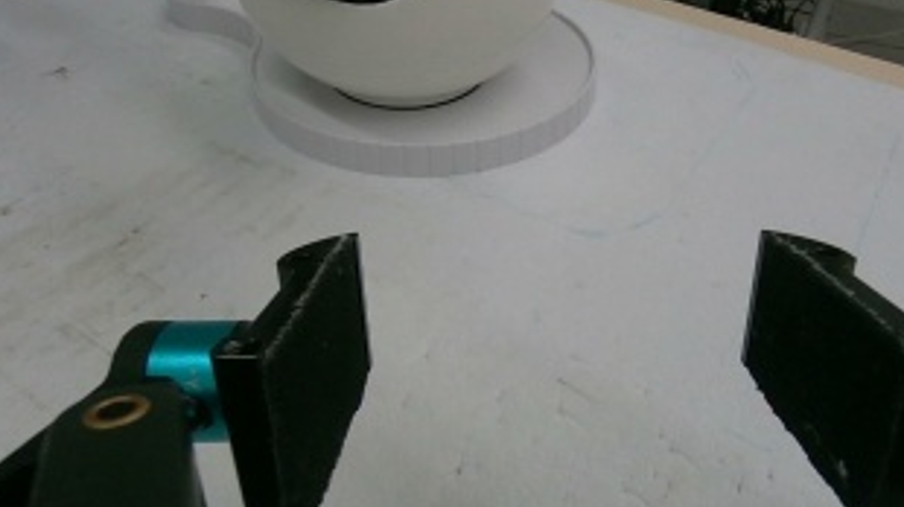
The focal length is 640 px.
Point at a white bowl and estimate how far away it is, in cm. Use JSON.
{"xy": [406, 50], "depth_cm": 23.2}
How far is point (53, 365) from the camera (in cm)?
19.5
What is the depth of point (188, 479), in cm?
6.1
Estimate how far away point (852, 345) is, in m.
0.084
